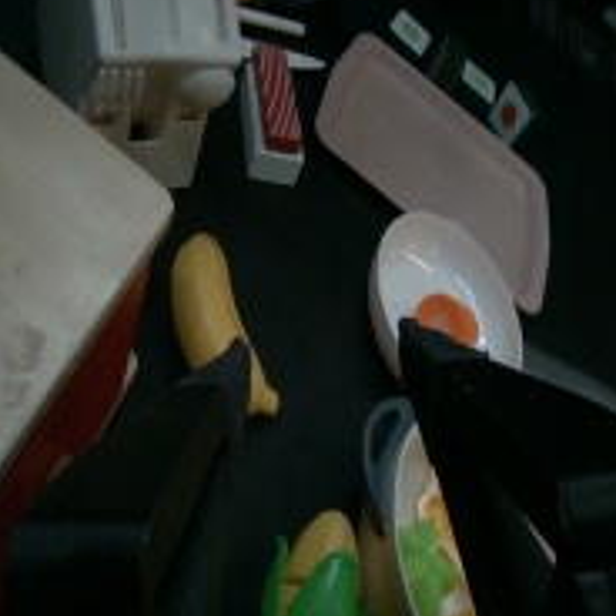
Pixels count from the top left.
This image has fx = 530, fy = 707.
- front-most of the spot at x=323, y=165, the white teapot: white teapot not found
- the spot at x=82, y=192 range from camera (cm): 17.2
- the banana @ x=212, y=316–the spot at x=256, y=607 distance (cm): 10.4
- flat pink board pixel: x=423, y=142
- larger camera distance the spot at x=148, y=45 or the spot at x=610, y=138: spot at x=610, y=138
